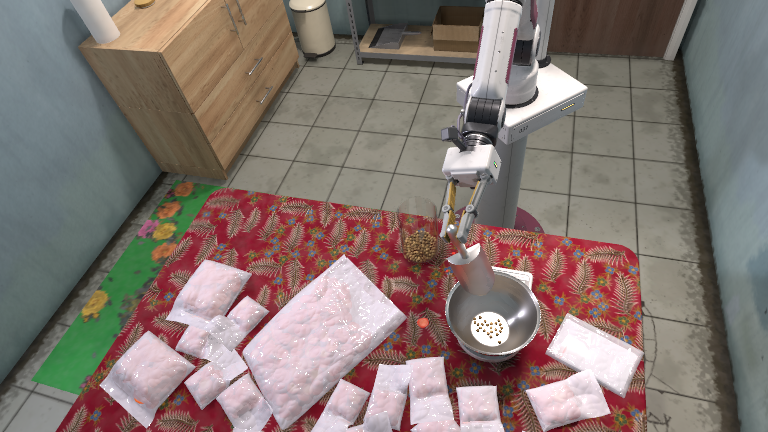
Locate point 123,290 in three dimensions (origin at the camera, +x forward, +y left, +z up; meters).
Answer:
(2.312, 1.261, -0.361)

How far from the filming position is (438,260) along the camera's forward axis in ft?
4.171

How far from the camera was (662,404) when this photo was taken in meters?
1.711

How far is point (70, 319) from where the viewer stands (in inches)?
88.38

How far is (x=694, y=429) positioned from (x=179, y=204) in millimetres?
2539

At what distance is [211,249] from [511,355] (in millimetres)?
876

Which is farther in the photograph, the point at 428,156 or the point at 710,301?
the point at 428,156

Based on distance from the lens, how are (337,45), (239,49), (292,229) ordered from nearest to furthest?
(292,229) → (239,49) → (337,45)

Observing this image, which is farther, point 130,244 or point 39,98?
point 130,244

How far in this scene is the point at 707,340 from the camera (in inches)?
72.19

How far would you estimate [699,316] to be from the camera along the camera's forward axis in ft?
6.220

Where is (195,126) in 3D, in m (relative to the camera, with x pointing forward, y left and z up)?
(2.411, 0.951, 0.452)

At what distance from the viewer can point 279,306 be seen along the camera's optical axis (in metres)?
1.241

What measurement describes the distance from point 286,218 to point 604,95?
2196mm

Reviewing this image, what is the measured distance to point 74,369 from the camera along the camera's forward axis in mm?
2076

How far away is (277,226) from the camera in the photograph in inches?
55.63

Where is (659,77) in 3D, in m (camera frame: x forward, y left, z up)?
(2.824, -1.629, 0.819)

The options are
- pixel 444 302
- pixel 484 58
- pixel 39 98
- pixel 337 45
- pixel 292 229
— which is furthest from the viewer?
pixel 337 45

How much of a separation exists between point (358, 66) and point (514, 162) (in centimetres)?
189.6

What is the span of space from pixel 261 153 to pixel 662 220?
2.136 m

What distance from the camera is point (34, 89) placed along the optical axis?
6.682 ft

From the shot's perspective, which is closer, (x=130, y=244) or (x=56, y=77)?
(x=56, y=77)

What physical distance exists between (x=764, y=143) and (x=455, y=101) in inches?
61.54
